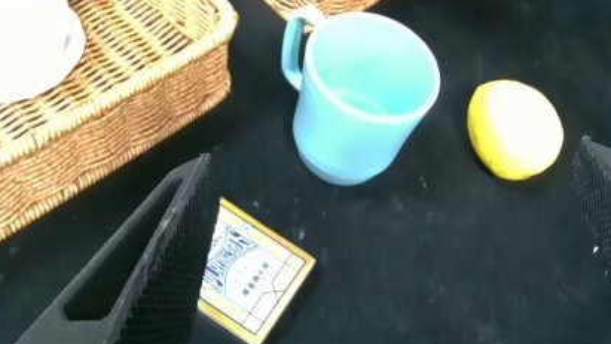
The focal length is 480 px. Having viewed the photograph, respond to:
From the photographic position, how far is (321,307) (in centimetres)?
29.5

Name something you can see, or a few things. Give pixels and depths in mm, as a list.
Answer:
- blue cup (359, 84): 331 mm
- lemon (515, 130): 331 mm
- card box (247, 279): 280 mm

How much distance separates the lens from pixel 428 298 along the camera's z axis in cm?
30.6

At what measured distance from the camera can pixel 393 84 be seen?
314 millimetres

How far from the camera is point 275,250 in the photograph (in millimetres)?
291

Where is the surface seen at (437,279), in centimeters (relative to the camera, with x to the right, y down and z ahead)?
(8.9, 7.2, 31.4)

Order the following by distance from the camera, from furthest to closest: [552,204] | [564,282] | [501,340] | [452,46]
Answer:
[452,46] → [552,204] → [564,282] → [501,340]

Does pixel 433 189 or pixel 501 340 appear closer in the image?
pixel 501 340

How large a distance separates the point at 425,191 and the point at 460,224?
0.034m

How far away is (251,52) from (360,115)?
159 mm

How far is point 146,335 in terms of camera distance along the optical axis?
0.084m

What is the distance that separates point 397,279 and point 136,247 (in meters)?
0.243

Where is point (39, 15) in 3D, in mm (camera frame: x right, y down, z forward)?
(-165, -98, 320)

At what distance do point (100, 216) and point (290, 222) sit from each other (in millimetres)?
115

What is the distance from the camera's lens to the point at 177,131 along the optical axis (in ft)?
1.116

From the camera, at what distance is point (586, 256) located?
33.7 centimetres

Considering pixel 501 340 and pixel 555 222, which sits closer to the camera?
pixel 501 340

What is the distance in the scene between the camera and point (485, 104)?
0.343m
